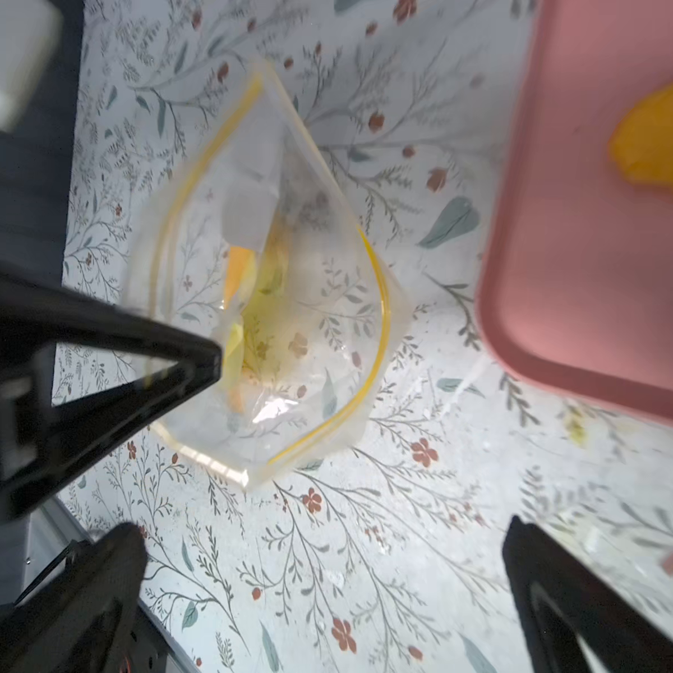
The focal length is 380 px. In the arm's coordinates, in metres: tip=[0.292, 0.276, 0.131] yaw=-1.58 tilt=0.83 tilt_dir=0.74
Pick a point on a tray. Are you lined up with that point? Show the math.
Tray: at (648, 302)
Going straight down, the gripper lands at: (471, 463)
Error right in the image ≈ 0.070 m
Error up in the image ≈ 0.067 m
Image right, in the arm's axes = (cos(yaw), sin(yaw)) = (cos(-1.58), sin(-1.58)) = (-0.009, -1.000)
Image up, in the arm's axes = (-sin(yaw), cos(yaw)) = (1.000, -0.009)
Move = error right × image right + error up × image up = 0.070 × (-0.009, -1.000) + 0.067 × (1.000, -0.009) = (0.066, -0.071) m
Target = tip + move = (0.292, 0.276) + (0.066, -0.071) = (0.358, 0.205) m
Length of the move = √(0.066² + (-0.071)²) = 0.097 m
Lined up (within 0.02 m)? 0.097 ≥ 0.02, so no
